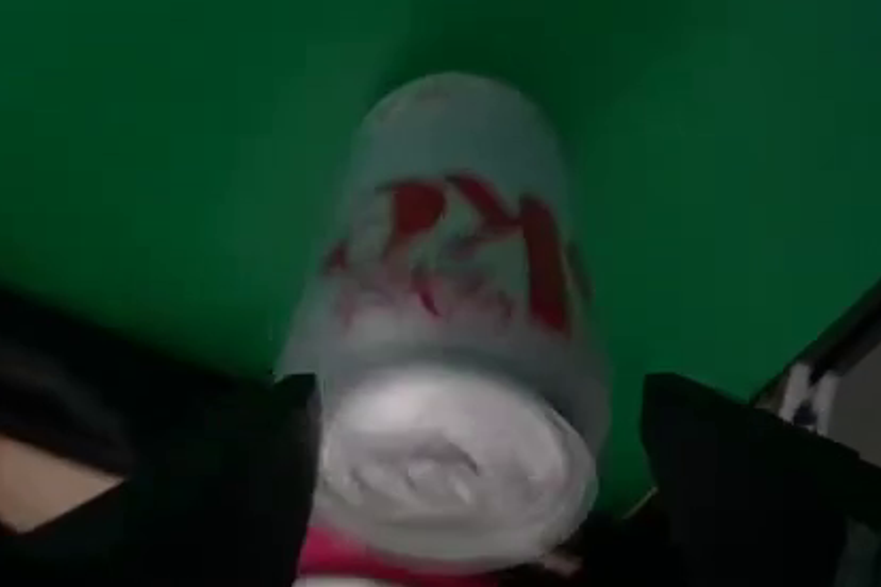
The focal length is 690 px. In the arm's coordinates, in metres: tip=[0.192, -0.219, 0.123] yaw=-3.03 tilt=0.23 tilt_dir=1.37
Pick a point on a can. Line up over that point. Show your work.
Can: at (439, 330)
Spot straight below the gripper: (477, 398)
Gap right in the image: about -0.007 m
Gap up in the image: about 0.008 m
Image right, in the arm's axes = (cos(yaw), sin(yaw)) = (cos(-3.03), sin(-3.03)) = (-0.994, -0.111)
Image up, in the arm's axes = (-sin(yaw), cos(yaw)) = (0.111, -0.994)
Move = gap right * image right + gap up * image up = -0.007 * (-0.994, -0.111) + 0.008 * (0.111, -0.994) = (0.008, -0.007) m
Goal = tip + move = (0.192, -0.219) + (0.008, -0.007) = (0.200, -0.226) m
Distance to move = sqrt(0.008^2 + (-0.007)^2) = 0.011 m
Lined up to begin with (within 0.02 m)? 0.011 < 0.02, so yes
